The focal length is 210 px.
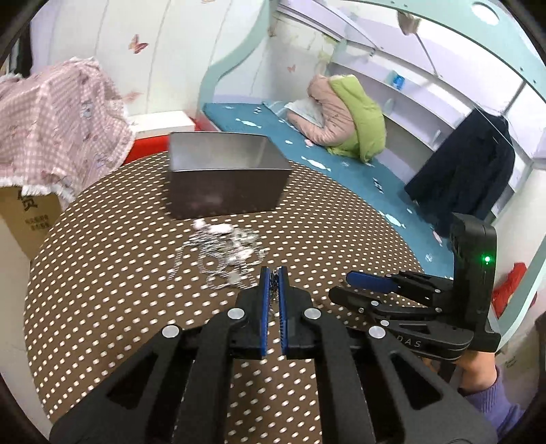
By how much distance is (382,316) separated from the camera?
0.453ft

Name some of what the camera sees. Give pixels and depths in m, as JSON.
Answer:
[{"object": "dark open box", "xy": [222, 171], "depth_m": 0.204}]

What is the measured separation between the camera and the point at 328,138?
123.4 centimetres

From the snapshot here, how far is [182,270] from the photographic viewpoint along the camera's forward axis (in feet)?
0.62

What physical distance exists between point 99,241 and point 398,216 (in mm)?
1206

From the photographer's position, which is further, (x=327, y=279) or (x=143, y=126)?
(x=143, y=126)

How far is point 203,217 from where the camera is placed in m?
0.24

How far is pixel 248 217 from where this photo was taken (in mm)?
265

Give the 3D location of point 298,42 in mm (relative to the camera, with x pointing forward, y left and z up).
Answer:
(1239, -202, 1441)

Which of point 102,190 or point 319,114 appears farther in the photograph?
point 319,114

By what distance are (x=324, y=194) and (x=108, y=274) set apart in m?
0.34

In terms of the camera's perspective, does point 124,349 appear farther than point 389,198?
No

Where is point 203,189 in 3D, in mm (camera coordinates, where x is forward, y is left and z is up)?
(211, 73, 32)

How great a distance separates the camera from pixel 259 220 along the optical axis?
26.8 cm

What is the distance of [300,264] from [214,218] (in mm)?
116

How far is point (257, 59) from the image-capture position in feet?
4.03

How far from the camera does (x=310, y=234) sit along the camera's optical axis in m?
0.28

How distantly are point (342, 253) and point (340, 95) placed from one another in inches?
50.05
